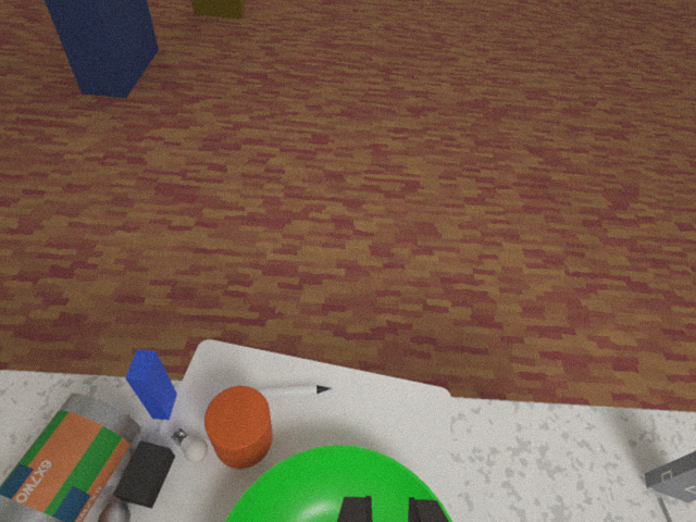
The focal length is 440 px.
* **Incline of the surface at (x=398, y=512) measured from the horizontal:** 41 degrees
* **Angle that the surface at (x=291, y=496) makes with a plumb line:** 47 degrees
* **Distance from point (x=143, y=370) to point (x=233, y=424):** 8cm
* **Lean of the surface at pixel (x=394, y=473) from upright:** 24 degrees
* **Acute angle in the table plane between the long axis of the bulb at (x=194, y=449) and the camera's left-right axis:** 33 degrees
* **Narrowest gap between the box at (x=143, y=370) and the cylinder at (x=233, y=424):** 4cm
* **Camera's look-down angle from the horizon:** 50 degrees
